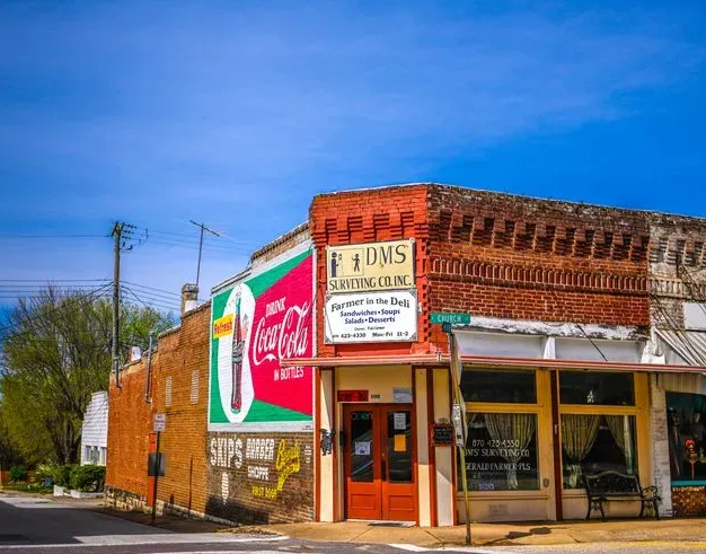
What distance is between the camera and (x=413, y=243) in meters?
16.3

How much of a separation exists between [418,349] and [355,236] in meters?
2.69

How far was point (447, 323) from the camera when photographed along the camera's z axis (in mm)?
13746

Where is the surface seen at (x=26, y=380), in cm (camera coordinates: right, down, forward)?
(-2095, 666, 5356)

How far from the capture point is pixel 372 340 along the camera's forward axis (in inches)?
637

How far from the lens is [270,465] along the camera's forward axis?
19.3 metres

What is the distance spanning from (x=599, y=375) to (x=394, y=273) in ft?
16.8

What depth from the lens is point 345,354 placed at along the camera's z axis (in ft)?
53.9

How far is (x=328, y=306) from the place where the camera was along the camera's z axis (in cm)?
1676

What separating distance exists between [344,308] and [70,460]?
46.7 m

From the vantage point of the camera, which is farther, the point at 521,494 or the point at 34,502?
the point at 34,502

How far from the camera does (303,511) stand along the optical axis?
56.5 feet

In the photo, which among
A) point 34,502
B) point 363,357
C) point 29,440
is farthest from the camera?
point 29,440

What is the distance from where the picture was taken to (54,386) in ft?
178

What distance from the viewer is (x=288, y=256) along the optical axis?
19.1m

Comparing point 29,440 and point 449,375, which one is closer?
point 449,375

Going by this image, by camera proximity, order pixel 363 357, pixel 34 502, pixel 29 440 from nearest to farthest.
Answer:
pixel 363 357 < pixel 34 502 < pixel 29 440

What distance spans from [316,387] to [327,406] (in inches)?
18.9

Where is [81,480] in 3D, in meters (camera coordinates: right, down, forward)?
(-14.03, 10.50, 43.13)

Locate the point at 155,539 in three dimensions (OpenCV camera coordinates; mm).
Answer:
(-3554, 4719, 14972)

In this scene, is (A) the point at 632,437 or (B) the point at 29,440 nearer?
(A) the point at 632,437

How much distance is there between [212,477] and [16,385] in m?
35.4

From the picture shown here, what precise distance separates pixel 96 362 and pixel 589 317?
141ft
